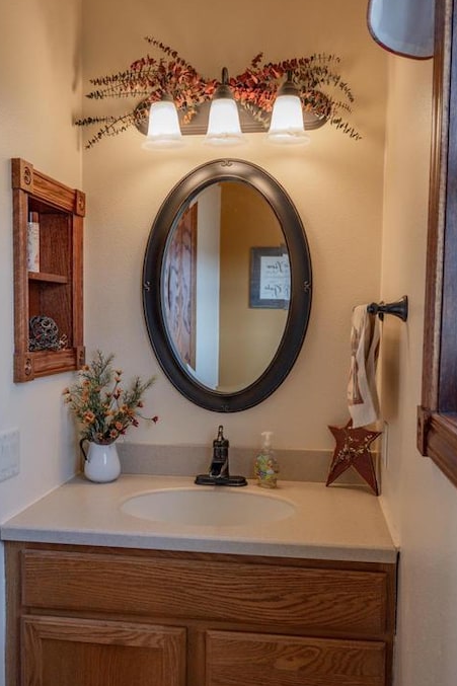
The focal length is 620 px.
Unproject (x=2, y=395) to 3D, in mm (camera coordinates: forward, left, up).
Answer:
(1576, 579, -135)

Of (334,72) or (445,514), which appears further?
(334,72)

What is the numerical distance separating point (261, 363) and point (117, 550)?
30.6 inches

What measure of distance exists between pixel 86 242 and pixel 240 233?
54 cm

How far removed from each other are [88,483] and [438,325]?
4.36 feet

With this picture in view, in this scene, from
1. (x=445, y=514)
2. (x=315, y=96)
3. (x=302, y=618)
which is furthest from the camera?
(x=315, y=96)

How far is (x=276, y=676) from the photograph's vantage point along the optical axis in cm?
150

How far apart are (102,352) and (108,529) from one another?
75 cm

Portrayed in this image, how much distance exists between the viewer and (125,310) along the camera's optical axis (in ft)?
7.01

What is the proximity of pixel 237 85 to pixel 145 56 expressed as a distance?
356 mm

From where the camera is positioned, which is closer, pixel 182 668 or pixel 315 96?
pixel 182 668

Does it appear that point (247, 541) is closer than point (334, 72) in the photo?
Yes

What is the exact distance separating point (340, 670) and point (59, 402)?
43.6 inches

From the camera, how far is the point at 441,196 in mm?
1043

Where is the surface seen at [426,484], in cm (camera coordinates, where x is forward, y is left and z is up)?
(116, -37, -27)

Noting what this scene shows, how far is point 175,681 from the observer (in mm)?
1532

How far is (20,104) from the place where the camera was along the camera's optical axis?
1669 millimetres

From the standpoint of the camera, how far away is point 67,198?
1955 mm

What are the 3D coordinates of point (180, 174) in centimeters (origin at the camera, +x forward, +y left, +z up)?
(208, 16, 56)

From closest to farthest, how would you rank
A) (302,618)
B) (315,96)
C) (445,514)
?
(445,514) → (302,618) → (315,96)

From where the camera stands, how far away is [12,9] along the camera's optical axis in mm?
1613

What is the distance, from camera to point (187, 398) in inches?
82.5

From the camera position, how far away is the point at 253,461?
2.07 metres
